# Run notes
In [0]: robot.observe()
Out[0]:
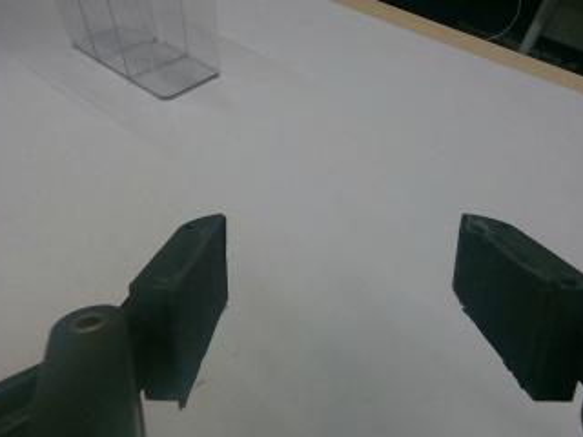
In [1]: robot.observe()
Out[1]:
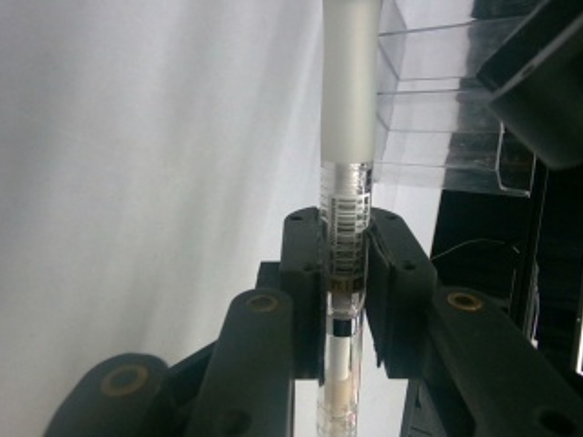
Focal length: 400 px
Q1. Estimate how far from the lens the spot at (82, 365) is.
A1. 11.7 centimeters.

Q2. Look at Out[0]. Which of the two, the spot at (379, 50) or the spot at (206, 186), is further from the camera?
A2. The spot at (379, 50).

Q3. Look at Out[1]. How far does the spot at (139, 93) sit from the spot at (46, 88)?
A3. 2.7 centimeters.

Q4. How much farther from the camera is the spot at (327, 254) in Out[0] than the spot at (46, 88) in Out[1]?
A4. 10.9 centimeters.

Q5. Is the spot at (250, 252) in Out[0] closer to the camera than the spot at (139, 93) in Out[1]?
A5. No.

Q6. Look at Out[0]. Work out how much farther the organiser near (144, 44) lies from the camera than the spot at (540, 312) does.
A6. 19.6 centimeters.

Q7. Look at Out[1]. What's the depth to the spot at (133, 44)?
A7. 11.9 centimeters.

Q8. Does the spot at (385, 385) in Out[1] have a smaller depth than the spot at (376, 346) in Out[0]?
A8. No.

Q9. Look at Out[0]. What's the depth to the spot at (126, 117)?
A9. 28.0 centimeters.

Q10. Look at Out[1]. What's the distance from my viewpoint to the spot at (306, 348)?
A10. 7.8 centimeters.

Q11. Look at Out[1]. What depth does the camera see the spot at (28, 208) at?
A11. 10.0 centimeters.

